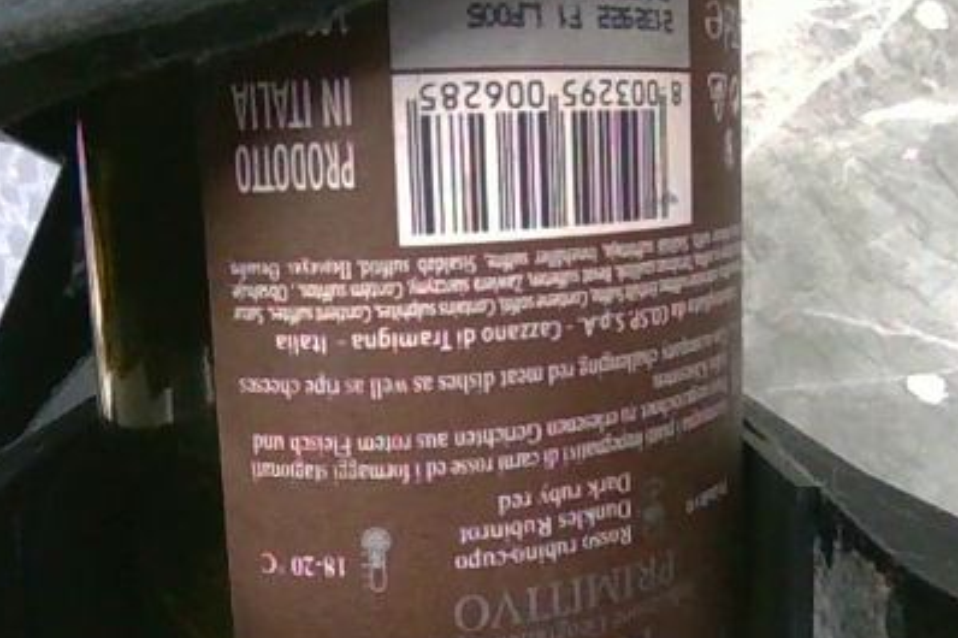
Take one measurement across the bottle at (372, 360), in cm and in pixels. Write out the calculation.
Physical size ≈ 6.4 cm
Opposite edges: (99, 363), (739, 357)
Size in the image = sqrt((739 - 99)^2 + (363 - 357)^2) = 640 px
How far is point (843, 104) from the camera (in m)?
0.298
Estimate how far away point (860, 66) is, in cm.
29.3
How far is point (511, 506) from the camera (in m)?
0.090
